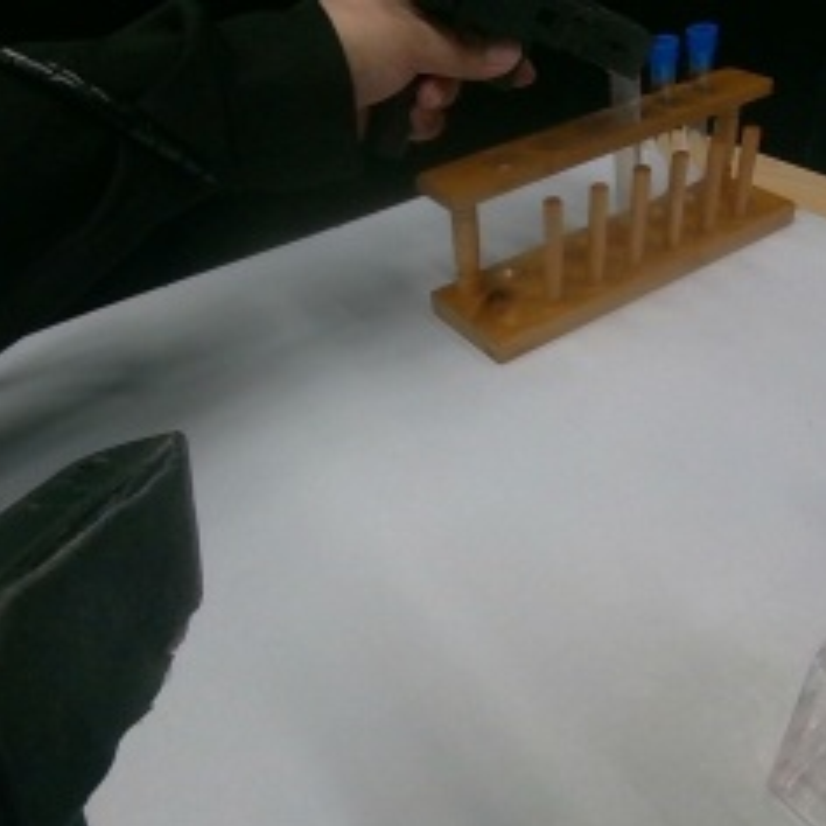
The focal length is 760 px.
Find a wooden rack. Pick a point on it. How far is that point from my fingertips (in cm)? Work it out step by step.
Where the fingertips would meet: at (548, 463), depth ≈ 11.2 cm
Wooden rack: at (519, 302), depth ≈ 42.1 cm
Forward = object depth - fingertip depth = 42.1 - 11.2 = 30.9 cm
Right of the fingertips ≈ 0.8 cm
Down from the fingertips ≈ -7.1 cm
Distance = √(forward² + right² + down²) = √(30.9² + 0.8² + (-7.1)²) = 31.7 cm
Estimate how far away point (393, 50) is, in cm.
34.6
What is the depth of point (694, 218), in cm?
47.1
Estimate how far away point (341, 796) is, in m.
0.24
